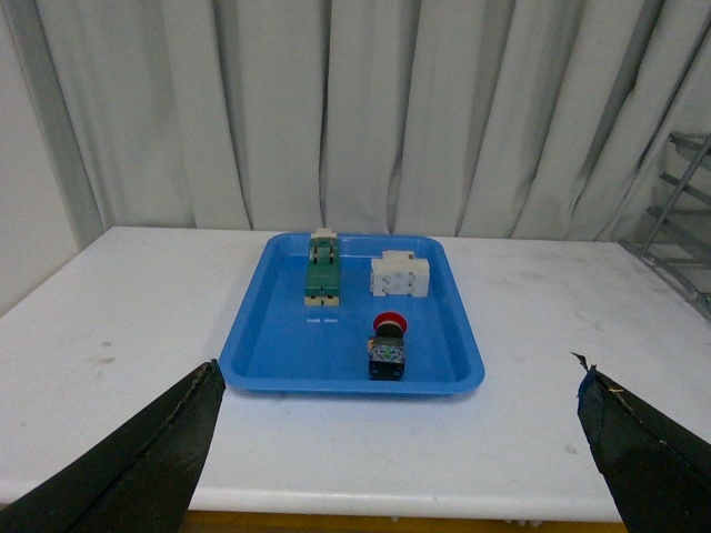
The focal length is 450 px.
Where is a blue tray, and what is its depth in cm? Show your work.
Pixel: (287, 344)
Endpoints: (239, 311), (466, 317)
Apparent size = √((466 - 239)² + (317 - 311)²) = 227 px
Actual size ≈ 25.9 cm
Depth = focal length × actual size / apparent size = 450 × 25.9 / 227 = 51.3 cm
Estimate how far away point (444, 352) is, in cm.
50.0
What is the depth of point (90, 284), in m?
0.605
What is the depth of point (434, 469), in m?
0.375
